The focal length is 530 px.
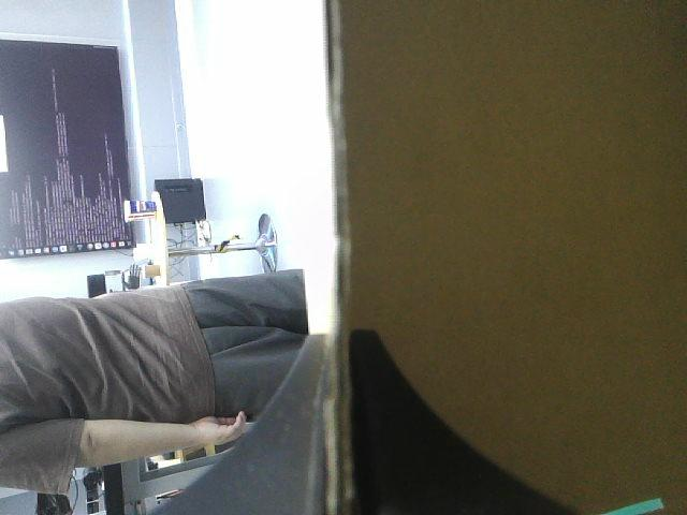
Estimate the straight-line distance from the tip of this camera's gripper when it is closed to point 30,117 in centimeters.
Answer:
386.8

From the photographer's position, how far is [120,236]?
11.574ft

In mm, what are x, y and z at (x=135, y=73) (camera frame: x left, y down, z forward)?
(1404, -1091, 3694)

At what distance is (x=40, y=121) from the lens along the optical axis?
339.8cm

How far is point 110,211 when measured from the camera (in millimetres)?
3520

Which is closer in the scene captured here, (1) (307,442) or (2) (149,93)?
(1) (307,442)

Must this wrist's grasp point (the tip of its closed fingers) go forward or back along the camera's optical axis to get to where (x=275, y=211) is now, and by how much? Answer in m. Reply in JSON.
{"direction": "forward", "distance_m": 2.788}

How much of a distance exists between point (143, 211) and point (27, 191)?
3.862 ft

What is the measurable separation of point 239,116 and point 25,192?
141.9 centimetres

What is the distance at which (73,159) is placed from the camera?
3.46 metres

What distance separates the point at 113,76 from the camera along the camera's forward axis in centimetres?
361.6

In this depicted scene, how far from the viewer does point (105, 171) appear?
3541 mm

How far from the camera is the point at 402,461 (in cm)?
6.9

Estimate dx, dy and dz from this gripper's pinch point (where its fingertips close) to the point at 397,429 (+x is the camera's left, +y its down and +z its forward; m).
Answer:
(-0.007, -0.003, -0.043)

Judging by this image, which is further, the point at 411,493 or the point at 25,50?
the point at 25,50

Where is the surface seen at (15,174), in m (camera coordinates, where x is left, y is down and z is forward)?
(2.000, -0.352, 3.317)

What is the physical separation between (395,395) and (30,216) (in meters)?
3.77

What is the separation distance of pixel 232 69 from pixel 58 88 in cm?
116.2

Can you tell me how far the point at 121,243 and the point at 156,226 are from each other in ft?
3.59

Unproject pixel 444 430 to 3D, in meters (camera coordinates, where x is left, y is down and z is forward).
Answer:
(-0.015, 0.029, 0.077)

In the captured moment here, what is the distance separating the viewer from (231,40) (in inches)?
129.27

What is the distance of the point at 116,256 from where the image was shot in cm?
351.8

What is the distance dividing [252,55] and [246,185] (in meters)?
0.75

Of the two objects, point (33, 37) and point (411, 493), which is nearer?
point (411, 493)
